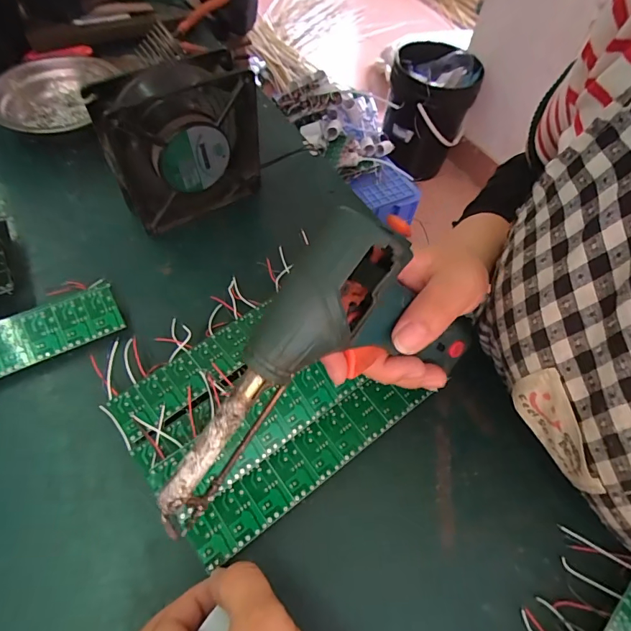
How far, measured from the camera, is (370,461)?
0.288 metres

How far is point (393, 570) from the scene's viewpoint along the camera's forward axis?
257 mm

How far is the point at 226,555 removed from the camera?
0.778ft

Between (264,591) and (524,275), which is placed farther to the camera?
(524,275)

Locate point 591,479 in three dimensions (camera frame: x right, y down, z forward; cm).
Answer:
(12.9, 7.7, 19.5)

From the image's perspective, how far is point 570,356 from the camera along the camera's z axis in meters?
0.203

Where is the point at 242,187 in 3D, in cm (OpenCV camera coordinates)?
(-7.0, -12.2, 39.9)

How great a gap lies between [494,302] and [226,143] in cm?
24.8

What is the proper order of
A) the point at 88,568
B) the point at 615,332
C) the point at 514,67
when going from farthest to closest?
the point at 514,67 → the point at 88,568 → the point at 615,332

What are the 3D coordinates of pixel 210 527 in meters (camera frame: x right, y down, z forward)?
(-0.061, 0.123, 0.243)

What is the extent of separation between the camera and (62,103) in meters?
0.457

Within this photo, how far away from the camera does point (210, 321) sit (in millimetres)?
330

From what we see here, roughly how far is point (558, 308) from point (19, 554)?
0.326 metres

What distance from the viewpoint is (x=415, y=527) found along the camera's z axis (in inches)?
10.62

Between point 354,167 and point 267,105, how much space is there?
45.4cm

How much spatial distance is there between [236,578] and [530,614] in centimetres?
17.3

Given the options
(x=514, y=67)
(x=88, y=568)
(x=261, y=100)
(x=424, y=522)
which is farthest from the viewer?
(x=514, y=67)

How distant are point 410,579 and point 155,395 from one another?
19.8cm

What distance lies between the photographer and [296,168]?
0.434m

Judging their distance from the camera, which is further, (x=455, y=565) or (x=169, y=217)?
(x=169, y=217)

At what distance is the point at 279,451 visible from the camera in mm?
269

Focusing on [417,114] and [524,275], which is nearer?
[524,275]

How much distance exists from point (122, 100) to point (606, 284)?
327 millimetres
